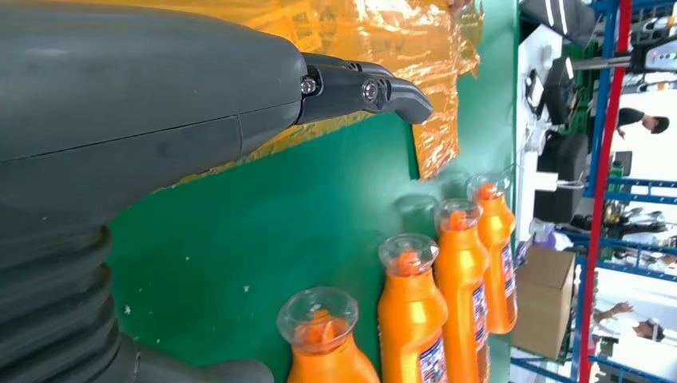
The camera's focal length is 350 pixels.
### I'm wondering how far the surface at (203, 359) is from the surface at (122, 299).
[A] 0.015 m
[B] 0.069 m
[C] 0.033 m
B

